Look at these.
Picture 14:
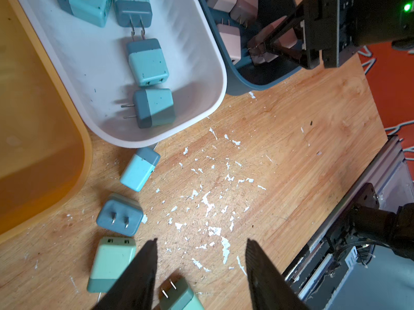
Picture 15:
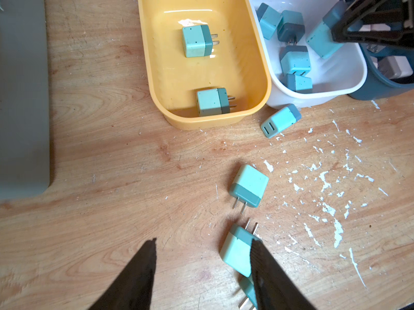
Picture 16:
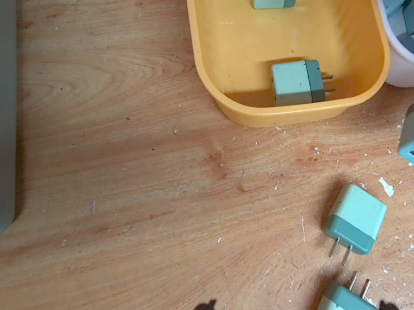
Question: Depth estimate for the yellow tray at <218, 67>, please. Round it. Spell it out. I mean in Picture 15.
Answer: Thirty centimetres

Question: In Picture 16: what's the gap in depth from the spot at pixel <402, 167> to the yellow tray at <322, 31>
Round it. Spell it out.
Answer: Four centimetres

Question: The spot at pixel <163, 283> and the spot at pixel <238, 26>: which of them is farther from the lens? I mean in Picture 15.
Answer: The spot at pixel <238, 26>

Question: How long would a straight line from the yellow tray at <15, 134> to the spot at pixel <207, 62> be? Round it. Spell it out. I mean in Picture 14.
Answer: Twenty-three centimetres

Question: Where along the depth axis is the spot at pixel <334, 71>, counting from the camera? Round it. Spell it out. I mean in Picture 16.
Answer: Twenty-nine centimetres

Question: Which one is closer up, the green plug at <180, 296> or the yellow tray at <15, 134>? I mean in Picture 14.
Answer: The yellow tray

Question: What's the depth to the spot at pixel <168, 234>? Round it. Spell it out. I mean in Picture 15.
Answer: Twenty-four centimetres

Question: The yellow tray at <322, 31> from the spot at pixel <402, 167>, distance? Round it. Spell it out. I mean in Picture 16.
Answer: Sixteen centimetres

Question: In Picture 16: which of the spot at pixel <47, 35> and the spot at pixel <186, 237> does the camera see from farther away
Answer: The spot at pixel <47, 35>

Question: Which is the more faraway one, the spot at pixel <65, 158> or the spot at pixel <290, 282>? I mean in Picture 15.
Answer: The spot at pixel <65, 158>

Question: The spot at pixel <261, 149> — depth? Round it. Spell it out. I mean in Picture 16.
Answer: Twenty-eight centimetres

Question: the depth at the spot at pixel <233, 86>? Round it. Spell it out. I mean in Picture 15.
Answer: Thirty centimetres

